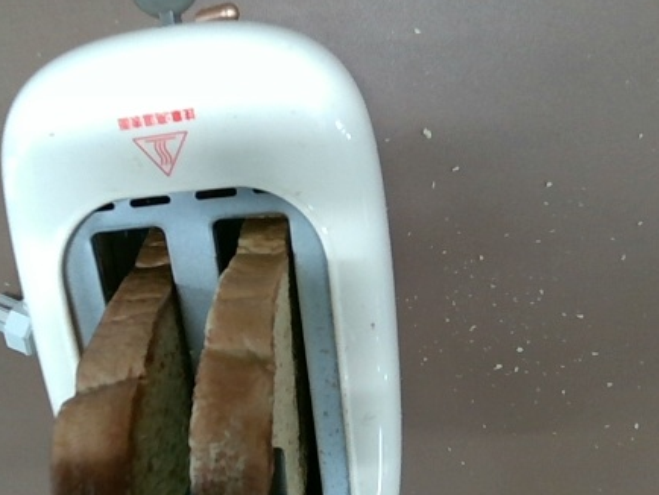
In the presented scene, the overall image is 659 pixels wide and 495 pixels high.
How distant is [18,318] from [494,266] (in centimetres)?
29.0

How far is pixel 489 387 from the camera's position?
1.265 ft

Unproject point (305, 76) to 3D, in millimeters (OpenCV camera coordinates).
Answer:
(-7, -52, 180)

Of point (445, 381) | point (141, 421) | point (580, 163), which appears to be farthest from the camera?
point (445, 381)

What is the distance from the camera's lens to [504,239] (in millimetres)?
358

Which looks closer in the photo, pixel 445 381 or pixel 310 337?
pixel 310 337

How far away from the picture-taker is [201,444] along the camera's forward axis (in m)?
0.132

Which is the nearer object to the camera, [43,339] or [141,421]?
[141,421]

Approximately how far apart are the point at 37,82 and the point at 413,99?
21.1 cm

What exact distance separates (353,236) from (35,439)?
1.066 ft

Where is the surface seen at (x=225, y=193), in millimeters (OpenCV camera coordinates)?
(-34, -17, 189)

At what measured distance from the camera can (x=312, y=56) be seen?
0.184 metres

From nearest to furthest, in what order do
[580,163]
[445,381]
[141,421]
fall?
[141,421] → [580,163] → [445,381]

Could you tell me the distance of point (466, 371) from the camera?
0.382 m

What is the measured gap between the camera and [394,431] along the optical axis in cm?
21.5

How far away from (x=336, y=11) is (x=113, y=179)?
7.52 inches

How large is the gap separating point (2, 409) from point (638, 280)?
1.381 ft

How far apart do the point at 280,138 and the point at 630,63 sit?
24.4 centimetres

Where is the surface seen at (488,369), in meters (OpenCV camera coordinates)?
(0.100, 0.078, 0.382)

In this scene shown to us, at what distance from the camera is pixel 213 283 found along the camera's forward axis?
0.649ft

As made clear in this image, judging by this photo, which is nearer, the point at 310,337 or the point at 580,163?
the point at 310,337

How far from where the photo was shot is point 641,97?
13.31 inches

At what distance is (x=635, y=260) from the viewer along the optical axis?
0.363 m
